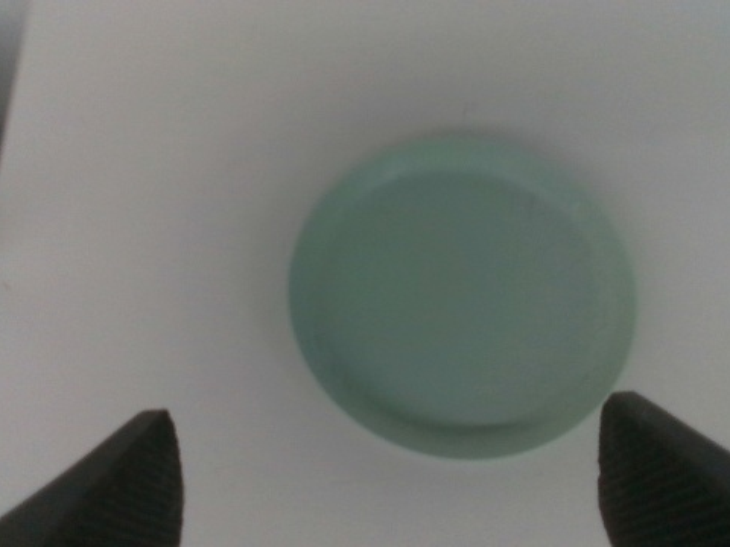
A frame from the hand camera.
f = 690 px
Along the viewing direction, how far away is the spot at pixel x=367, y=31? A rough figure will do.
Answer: 45 cm.
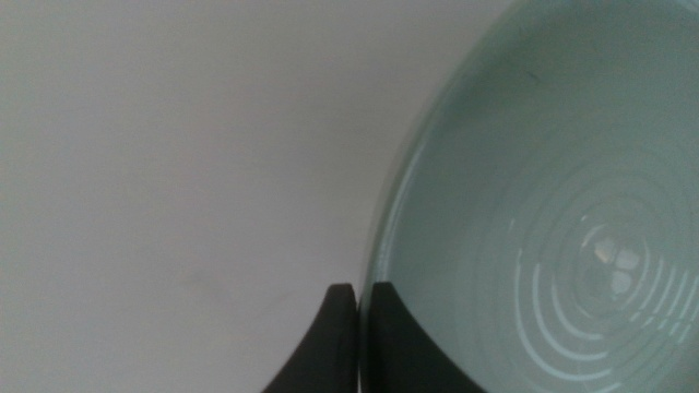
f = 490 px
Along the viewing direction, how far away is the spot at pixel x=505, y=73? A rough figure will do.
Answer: 13 cm.
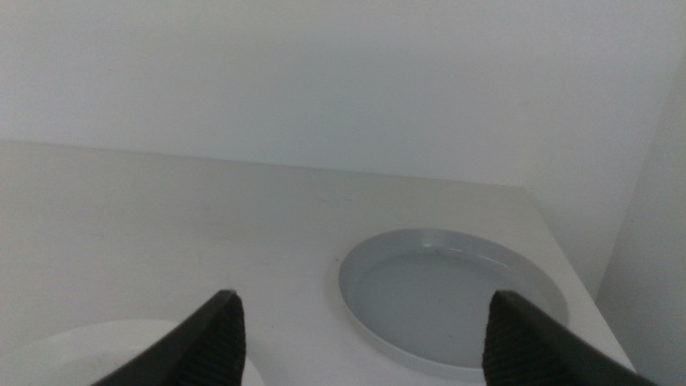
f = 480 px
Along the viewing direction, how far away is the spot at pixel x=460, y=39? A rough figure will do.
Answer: 58 cm.
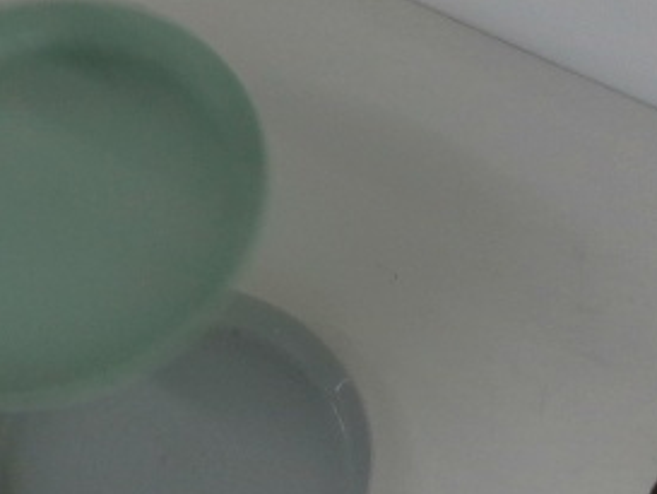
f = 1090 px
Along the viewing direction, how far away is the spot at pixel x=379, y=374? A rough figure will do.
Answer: 55 cm.
